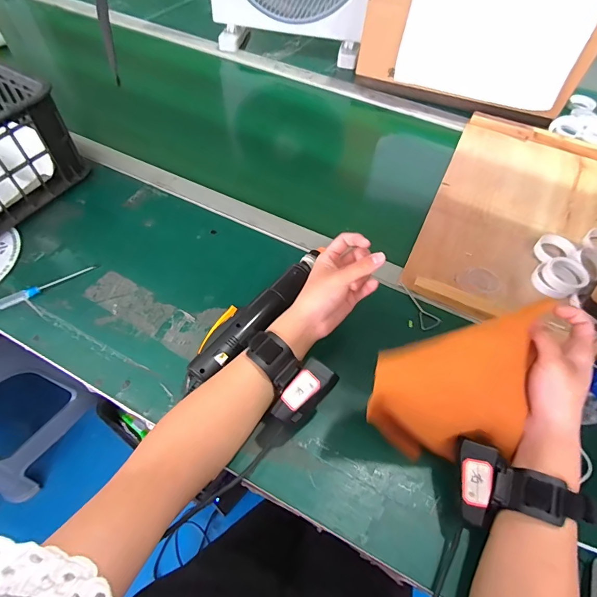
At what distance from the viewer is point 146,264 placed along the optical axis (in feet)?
1.713

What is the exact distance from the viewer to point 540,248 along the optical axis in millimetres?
543

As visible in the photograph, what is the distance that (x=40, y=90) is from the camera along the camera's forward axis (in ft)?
1.644

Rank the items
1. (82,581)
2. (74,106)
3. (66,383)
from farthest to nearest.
(74,106) → (66,383) → (82,581)

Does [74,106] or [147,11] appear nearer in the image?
[147,11]

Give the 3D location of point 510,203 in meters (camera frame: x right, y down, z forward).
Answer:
(0.357, -0.161, 0.617)

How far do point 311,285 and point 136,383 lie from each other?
0.231 m

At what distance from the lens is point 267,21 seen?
86.3 centimetres

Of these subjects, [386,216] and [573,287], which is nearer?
[573,287]

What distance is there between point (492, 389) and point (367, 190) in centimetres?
70.4

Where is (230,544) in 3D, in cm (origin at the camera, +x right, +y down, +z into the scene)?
(-8.8, 31.9, 47.6)

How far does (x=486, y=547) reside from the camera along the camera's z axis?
0.321 m

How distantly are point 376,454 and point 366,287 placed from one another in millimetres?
178

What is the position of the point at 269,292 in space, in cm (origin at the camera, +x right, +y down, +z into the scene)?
(-3.7, -0.7, 45.9)

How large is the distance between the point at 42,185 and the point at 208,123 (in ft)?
2.280

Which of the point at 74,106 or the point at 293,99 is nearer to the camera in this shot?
the point at 293,99

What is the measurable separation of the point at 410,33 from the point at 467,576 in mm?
833

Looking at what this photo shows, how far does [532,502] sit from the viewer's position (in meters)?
0.299

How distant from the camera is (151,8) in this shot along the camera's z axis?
3.520 feet

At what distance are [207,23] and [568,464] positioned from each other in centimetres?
135.1

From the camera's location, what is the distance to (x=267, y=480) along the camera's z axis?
38.1 cm

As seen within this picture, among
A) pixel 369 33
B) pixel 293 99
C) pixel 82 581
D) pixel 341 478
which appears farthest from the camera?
pixel 293 99

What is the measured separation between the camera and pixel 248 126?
3.630 ft
